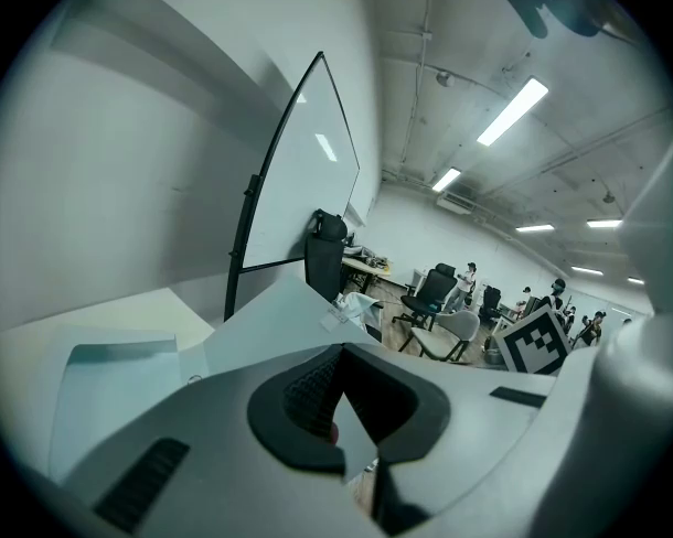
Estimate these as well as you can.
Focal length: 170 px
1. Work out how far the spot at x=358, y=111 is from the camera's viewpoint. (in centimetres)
About 121.5 centimetres.
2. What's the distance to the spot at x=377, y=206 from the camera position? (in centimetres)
Somewhere near 478.9 centimetres.
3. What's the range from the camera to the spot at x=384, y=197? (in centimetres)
That's 472.0 centimetres.
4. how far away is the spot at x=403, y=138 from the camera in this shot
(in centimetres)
About 250.7 centimetres from the camera.
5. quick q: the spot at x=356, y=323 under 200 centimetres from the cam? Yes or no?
Yes
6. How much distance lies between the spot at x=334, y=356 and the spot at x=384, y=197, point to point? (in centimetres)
Best guess: 533.6 centimetres.
